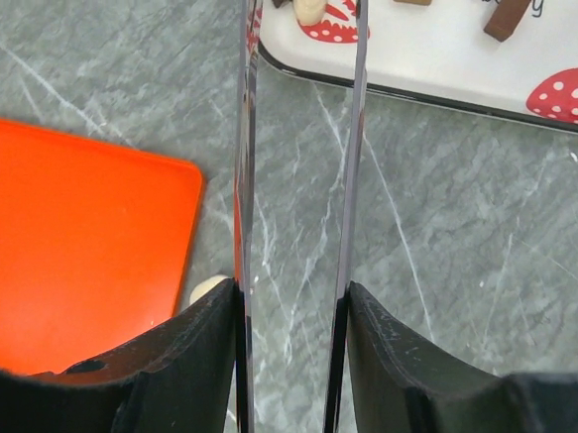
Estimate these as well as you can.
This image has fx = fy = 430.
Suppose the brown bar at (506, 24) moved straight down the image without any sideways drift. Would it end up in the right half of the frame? yes
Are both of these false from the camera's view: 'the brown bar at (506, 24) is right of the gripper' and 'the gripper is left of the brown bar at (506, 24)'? no
